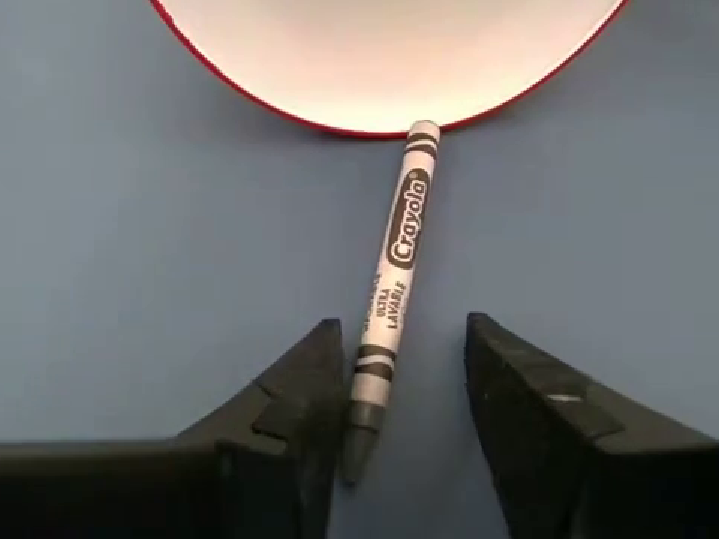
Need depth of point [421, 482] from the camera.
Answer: About 3.7 inches
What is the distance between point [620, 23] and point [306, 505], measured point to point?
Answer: About 6.5 inches
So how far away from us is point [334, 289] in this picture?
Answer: About 4.5 inches
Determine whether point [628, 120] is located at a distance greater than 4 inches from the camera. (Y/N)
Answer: Y
